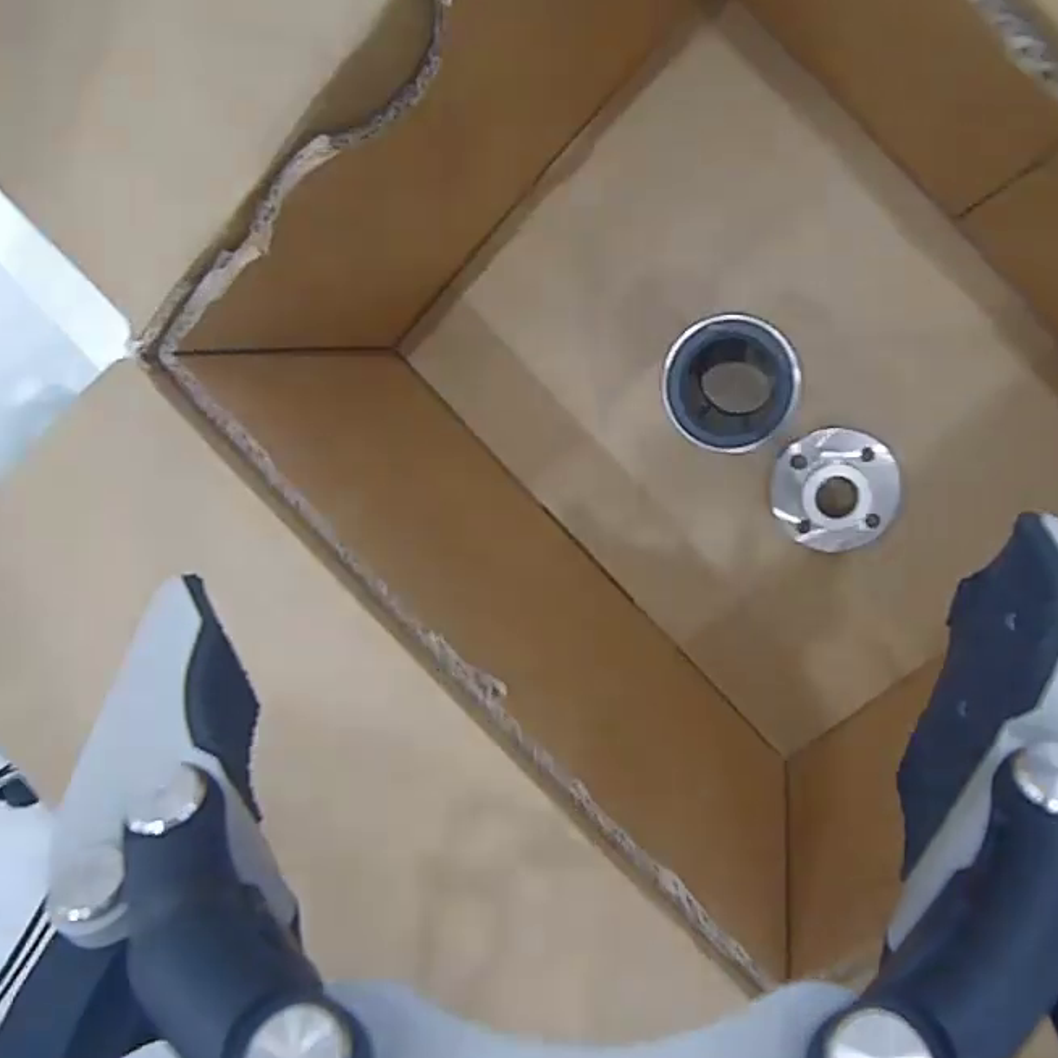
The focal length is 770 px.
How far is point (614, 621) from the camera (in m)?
0.352
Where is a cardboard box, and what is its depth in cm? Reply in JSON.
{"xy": [420, 65], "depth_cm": 22.2}
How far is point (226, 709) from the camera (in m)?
0.100
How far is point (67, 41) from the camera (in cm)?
21.4
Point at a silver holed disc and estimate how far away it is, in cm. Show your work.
Position in the image: (835, 491)
Edges: (771, 489), (900, 489)
Span in pixels = 900 - 771 = 129 px
Actual span: about 5.8 cm
Depth = focal length * actual span / span in pixels = 770 * 5.8 / 129 = 34.6 cm
